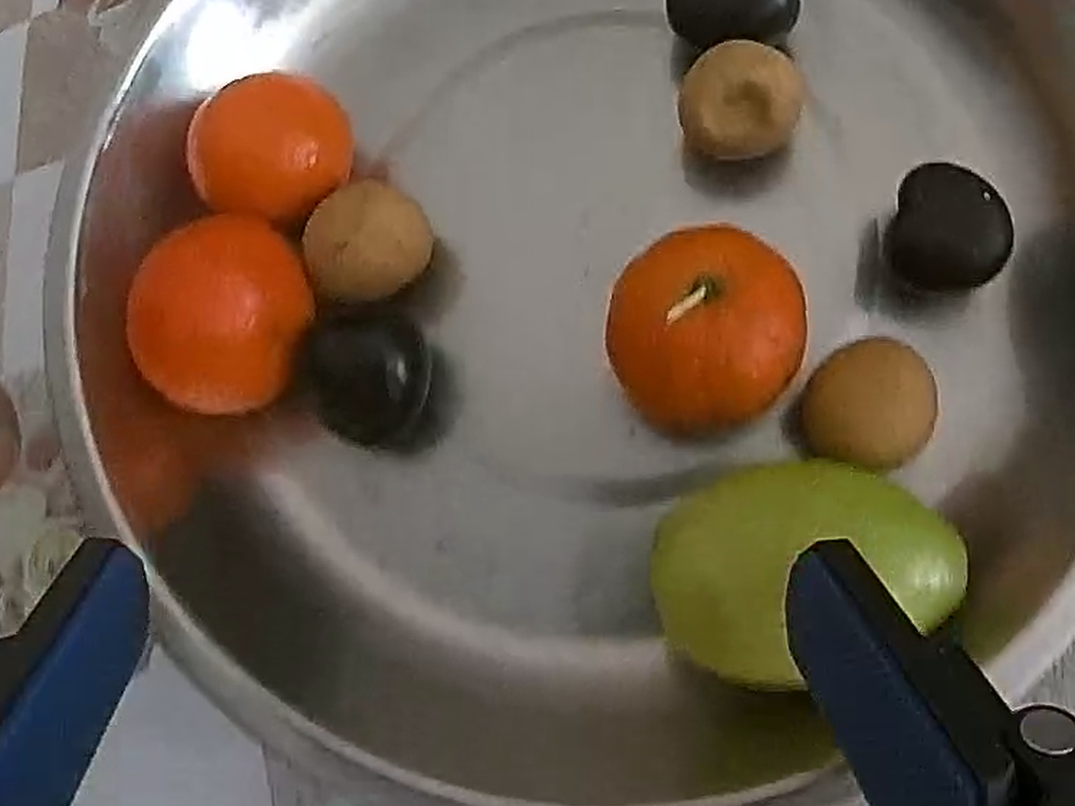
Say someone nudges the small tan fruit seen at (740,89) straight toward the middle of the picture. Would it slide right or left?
Left
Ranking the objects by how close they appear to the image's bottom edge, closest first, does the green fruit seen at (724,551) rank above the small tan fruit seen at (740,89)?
Yes
